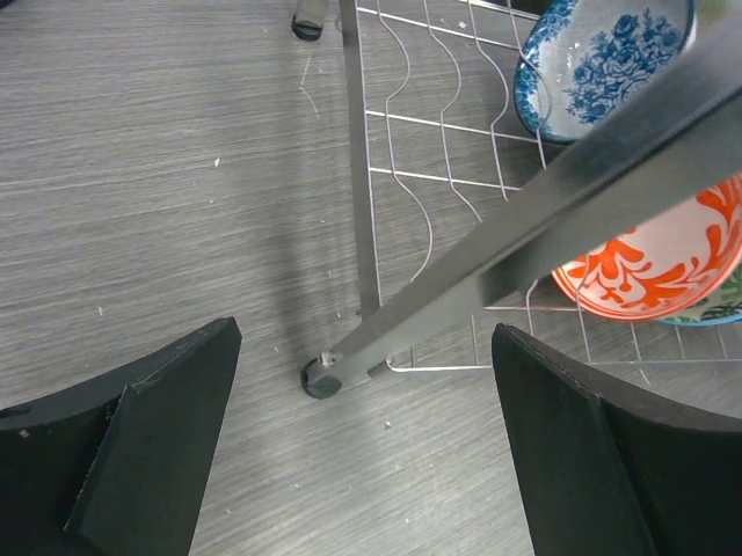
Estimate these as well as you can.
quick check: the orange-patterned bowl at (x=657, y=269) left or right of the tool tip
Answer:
Right
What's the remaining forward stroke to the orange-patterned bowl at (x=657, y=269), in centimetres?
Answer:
10.2 cm
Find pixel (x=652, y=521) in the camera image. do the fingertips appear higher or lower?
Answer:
Higher
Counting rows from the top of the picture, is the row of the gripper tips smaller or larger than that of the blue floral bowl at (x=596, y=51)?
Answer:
Larger
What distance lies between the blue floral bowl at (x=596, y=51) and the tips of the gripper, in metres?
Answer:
0.308 m
